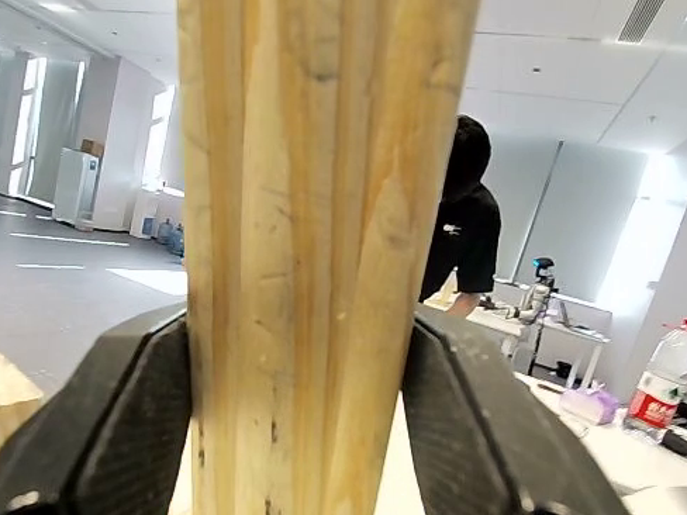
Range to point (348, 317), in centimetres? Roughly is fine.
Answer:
7 cm.
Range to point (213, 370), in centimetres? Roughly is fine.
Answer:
8 cm.
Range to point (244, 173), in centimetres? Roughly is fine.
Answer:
7 cm.
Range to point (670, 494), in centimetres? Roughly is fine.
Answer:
27 cm.
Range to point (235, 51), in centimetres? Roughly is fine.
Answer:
7 cm.
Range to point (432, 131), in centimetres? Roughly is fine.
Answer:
7 cm.
